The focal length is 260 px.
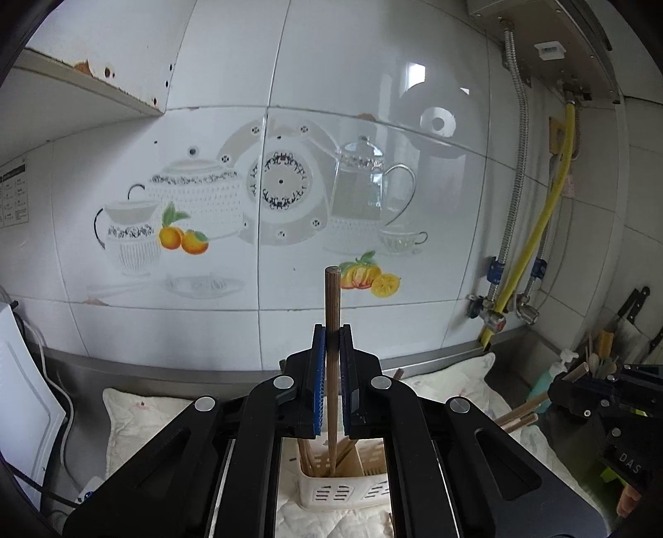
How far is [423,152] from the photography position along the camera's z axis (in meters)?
0.301

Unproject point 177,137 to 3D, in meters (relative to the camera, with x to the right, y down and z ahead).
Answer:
(-0.174, -0.145, 0.218)

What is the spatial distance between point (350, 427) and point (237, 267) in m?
0.262

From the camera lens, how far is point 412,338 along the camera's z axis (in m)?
0.416

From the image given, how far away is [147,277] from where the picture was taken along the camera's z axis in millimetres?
262

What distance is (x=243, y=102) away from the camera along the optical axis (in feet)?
0.740

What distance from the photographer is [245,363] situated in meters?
0.346

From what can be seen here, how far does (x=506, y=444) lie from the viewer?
4.4 cm

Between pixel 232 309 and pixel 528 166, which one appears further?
pixel 528 166

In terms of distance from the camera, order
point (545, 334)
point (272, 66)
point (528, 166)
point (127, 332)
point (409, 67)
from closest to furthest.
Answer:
point (272, 66) → point (409, 67) → point (127, 332) → point (528, 166) → point (545, 334)

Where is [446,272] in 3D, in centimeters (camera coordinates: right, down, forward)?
(18.0, 0.7, 38.3)

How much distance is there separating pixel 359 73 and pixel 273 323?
1.123ft

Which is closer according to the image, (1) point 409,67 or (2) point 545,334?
(1) point 409,67

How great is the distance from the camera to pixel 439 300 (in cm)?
40.1

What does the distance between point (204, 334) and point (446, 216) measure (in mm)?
384

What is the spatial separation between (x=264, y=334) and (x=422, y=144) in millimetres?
334

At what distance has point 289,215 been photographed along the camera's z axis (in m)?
0.288
